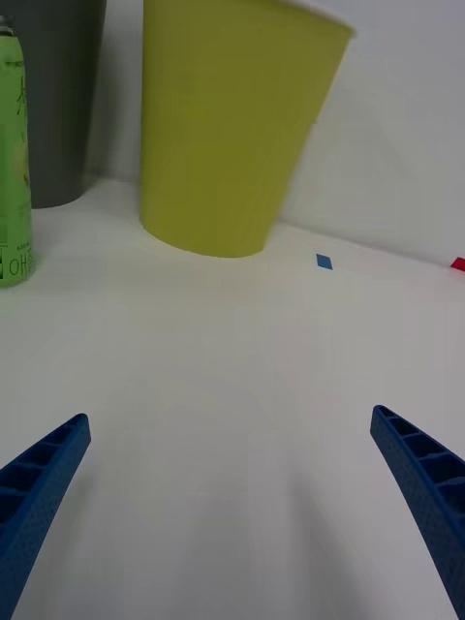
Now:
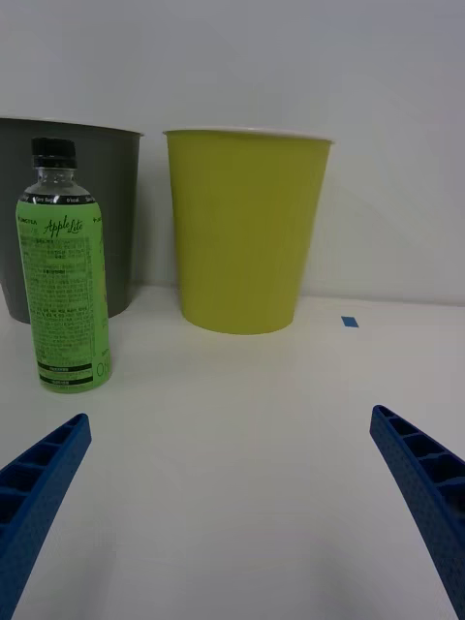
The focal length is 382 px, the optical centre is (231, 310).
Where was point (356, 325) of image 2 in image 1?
[330, 267]
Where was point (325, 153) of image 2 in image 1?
[343, 46]
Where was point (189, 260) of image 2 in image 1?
[152, 153]
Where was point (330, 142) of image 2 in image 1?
[351, 33]
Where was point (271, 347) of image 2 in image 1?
[230, 274]
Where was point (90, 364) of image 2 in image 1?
[1, 259]
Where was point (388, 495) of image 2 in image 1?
[314, 468]
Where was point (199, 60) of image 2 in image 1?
out of view
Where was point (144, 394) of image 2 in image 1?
[66, 305]
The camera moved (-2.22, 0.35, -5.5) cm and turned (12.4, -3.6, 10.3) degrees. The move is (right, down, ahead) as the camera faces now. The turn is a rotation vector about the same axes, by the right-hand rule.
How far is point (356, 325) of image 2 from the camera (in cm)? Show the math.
In image 1: (330, 267)
Lens distortion: small
Without the rotation = (330, 267) rotated by (-12.4, 3.6, -10.3) degrees = (353, 330)
Parallax in y = 330 - 325 = 5 px, too small to triangulate
Estimated depth: about 52.3 cm
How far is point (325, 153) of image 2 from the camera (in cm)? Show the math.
In image 1: (343, 46)
Lens distortion: too large to triangulate
Estimated depth: about 42.0 cm
